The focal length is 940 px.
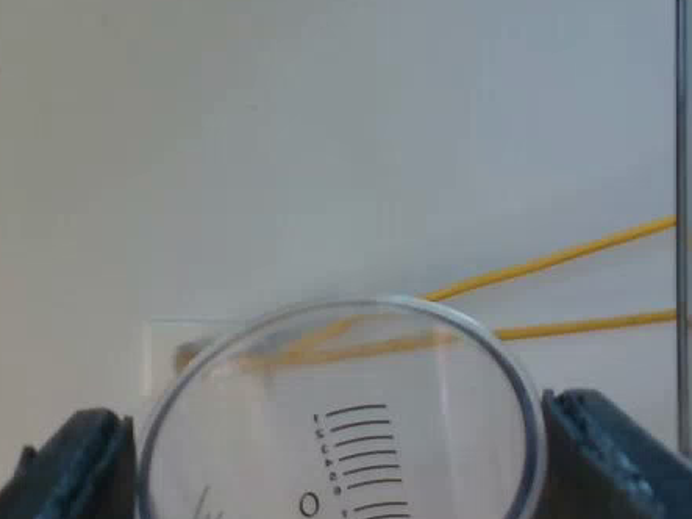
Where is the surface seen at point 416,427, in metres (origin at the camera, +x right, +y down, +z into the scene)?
(0.010, 0.024, 0.138)

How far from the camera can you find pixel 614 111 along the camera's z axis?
99.1 centimetres

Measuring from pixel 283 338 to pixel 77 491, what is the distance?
1.79 inches

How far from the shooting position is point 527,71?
945 mm

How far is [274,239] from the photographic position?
890 millimetres

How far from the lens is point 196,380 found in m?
0.126

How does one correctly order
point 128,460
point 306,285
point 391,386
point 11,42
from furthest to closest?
1. point 306,285
2. point 11,42
3. point 391,386
4. point 128,460

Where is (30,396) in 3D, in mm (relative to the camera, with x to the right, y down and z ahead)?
(-275, 119, 820)

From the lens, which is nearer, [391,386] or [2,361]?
[391,386]

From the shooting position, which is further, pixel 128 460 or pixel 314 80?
pixel 314 80

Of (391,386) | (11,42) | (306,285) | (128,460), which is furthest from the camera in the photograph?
(306,285)

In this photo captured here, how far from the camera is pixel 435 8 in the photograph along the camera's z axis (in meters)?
0.887

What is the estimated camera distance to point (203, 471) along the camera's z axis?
126 mm

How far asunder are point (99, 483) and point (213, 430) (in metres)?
0.035

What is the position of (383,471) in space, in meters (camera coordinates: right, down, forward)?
(0.005, 0.031, 0.139)

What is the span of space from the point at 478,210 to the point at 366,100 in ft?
0.559

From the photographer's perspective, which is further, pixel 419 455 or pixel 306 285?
pixel 306 285

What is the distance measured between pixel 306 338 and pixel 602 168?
909 mm

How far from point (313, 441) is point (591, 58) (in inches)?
35.37

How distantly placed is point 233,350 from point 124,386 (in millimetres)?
748

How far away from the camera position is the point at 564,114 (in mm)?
971

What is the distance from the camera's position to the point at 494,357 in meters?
0.131

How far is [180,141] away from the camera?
82.0 cm
